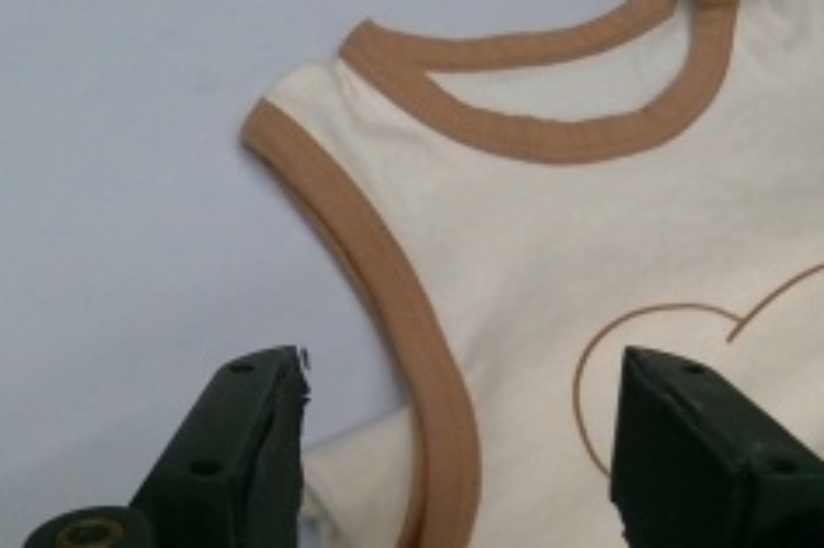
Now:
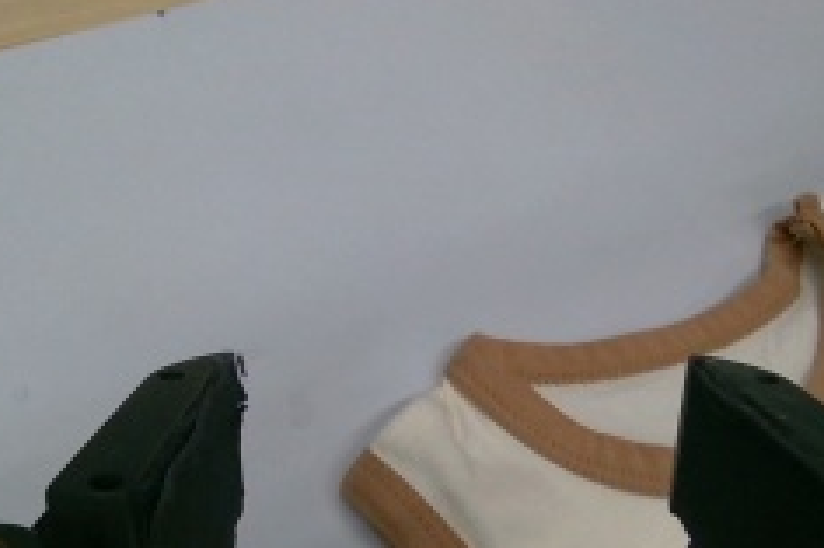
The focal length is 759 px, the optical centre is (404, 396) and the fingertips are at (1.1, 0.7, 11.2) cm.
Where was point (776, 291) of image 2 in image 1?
[651, 7]
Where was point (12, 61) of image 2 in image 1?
out of view
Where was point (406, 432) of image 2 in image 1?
[299, 86]
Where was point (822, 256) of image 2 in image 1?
out of view
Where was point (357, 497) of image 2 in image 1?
[251, 136]
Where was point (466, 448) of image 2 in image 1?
[353, 107]
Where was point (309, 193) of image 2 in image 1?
out of view
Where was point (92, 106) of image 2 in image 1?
out of view
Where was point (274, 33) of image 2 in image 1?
out of view
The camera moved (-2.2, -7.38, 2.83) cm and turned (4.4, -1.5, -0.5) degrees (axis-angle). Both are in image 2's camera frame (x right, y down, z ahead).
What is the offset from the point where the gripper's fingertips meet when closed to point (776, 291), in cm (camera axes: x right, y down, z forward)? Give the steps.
In image 1: (651, 7)
Lens distortion: small
With the camera's turn undone = (651, 7) rotated by (-4.4, 1.5, 0.5) degrees = (667, 77)
Disparity in y = 77 - 291 = -214 px
Pixels from centre = 77 - 396 = -319 px
Depth = (focal length * move down - pixels from centre * move ahead) / disparity = (759 * (-7.38) - (-319) * 2.83) / (-214) = (-5601.42 - (-902.77)) / (-214) = -4698.65 / (-214) = 22.0 cm
Right of the camera = (x - centre x) * depth / focal length = (776 - 404) * 22.0 / 759 = 10.8 cm
Down from the camera = (y - centre y) * depth / focal length = (291 - 396) * 22.0 / 759 = -3.0 cm
From the fingertips = (right, down, depth) - fingertips = (10.8, -3.0, 22.0) - (1.1, 0.7, 11.2) = (9.7, -3.7, 10.8) cm
Between the fingers? no
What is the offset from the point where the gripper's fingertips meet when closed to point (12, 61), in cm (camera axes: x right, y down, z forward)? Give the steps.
In image 1: out of view, so can't triangulate
Estimated depth ≈ 21.7 cm
Right of the camera ≈ -11.4 cm
Down from the camera ≈ -9.7 cm
From the fingertips = (right, down, depth) - fingertips = (-11.4, -9.7, 21.7) - (1.1, 0.7, 11.2) = (-12.5, -10.4, 10.5) cm
Between the fingers? no
